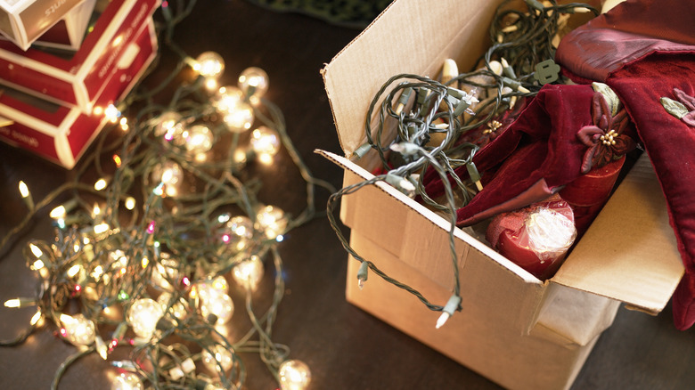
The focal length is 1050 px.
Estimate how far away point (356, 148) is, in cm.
107.6
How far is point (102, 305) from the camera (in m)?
1.20
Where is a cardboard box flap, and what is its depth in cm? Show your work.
Position in the image: (431, 219)
Edges: (317, 151), (542, 283)
Size in pixels = √((542 − 317)² + (283 − 151)²) = 261 px
Real size ≈ 24.7 cm
Distance = focal length × real size ÷ size in pixels = 1050 × 24.7 ÷ 261 = 99.4 cm
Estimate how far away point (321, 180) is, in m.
1.35
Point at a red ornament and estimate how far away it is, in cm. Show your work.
Position in the image: (535, 236)
Edges: (492, 245), (574, 227)
Size in pixels = √((574 − 492)² + (245 − 227)²) = 84 px
Real size ≈ 8.2 cm
Distance = focal length × real size ÷ size in pixels = 1050 × 8.2 ÷ 84 = 102.5 cm
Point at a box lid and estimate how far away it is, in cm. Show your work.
Position in the image: (629, 246)
Edges: (615, 297), (645, 153)
Size in pixels = √((645 − 615)² + (297 − 153)²) = 147 px
Real size ≈ 14.4 cm
Distance = focal length × real size ÷ size in pixels = 1050 × 14.4 ÷ 147 = 102.9 cm
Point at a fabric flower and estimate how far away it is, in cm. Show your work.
Position in the image: (604, 135)
Edges: (600, 166), (602, 94)
Size in pixels = √((602 − 600)² + (166 − 94)²) = 72 px
Real size ≈ 7.0 cm
Distance = focal length × real size ÷ size in pixels = 1050 × 7.0 ÷ 72 = 102.1 cm
